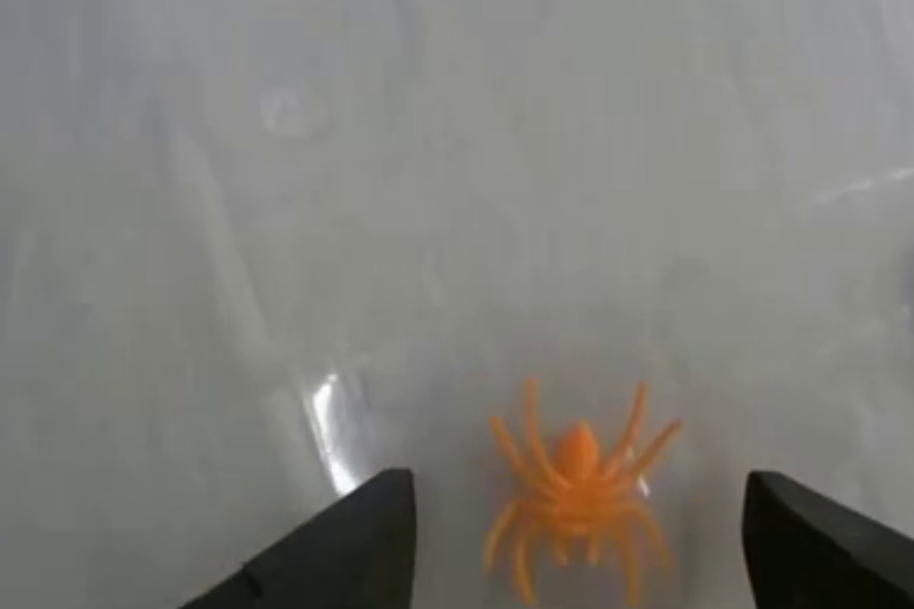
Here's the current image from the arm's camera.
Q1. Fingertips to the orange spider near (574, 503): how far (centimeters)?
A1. 0.5

